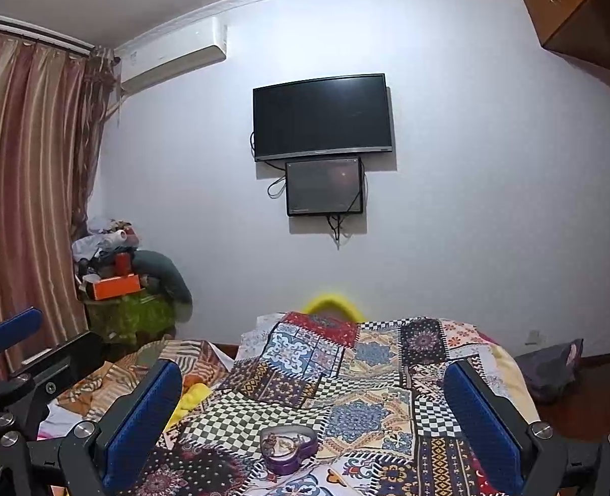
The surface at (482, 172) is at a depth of 141 centimetres.
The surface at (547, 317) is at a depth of 138 centimetres.
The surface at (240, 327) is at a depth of 184 centimetres.
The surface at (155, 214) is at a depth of 189 centimetres.
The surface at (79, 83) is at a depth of 161 centimetres.
